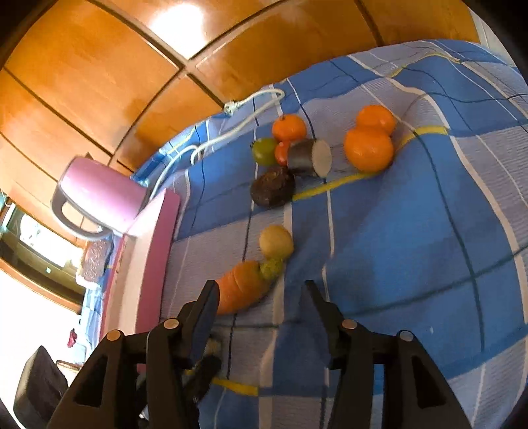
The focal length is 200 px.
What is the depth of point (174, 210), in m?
0.28
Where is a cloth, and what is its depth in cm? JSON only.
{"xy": [412, 231], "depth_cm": 9.8}
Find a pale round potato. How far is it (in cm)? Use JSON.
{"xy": [276, 242], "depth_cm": 14.3}
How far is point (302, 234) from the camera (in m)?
0.15
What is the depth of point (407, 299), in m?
0.08
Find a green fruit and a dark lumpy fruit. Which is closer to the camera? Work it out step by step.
Green fruit: pixel (265, 151), depth ~ 20.6 cm
Dark lumpy fruit: pixel (272, 186), depth ~ 17.4 cm
Comparison: 17.4 < 20.6
Answer: dark lumpy fruit
